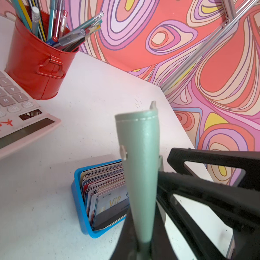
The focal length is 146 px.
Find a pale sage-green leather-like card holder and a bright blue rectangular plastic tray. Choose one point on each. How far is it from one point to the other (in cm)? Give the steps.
Pale sage-green leather-like card holder: pixel (139, 157), depth ~ 5.9 cm
Bright blue rectangular plastic tray: pixel (77, 198), depth ~ 21.6 cm
Difference across the image ~ 12.9 cm
Depth difference = 21.6 - 5.9 = 15.7 cm
Distance = sqrt(difference across the image**2 + depth difference**2) = sqrt(12.9**2 + 15.7**2) = 20.3 cm
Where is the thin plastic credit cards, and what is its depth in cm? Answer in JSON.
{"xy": [106, 191], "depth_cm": 23.6}
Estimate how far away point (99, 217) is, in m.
0.23
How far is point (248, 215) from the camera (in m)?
0.07
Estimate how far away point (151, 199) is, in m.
0.06
